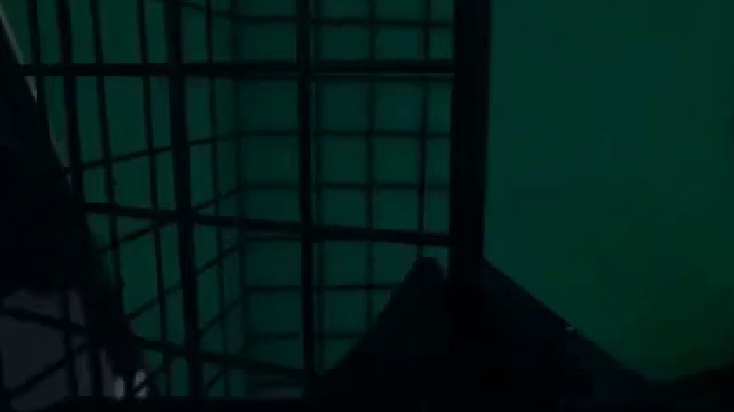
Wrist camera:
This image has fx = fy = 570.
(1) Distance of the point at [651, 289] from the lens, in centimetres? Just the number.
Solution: 32.1
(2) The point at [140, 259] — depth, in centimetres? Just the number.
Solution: 32.0
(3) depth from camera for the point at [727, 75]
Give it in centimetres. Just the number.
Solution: 29.4
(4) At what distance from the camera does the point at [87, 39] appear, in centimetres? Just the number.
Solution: 29.4
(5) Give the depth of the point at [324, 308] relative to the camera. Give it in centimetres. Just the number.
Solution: 32.3
